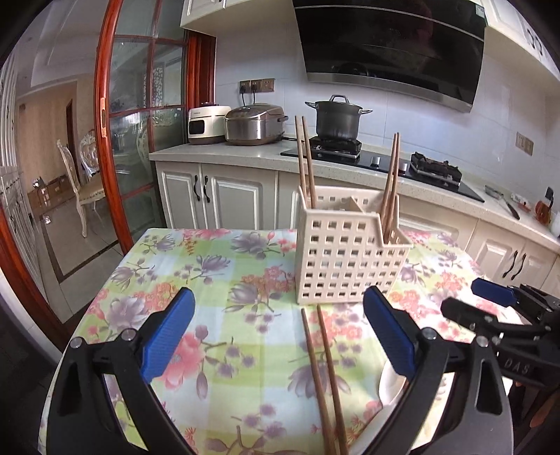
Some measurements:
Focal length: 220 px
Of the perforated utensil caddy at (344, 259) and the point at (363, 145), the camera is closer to the perforated utensil caddy at (344, 259).
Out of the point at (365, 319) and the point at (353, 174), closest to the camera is the point at (365, 319).
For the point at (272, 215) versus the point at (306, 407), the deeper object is the point at (272, 215).
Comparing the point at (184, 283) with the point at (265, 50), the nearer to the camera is the point at (184, 283).
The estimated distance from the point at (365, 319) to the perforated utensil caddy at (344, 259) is 102 millimetres.
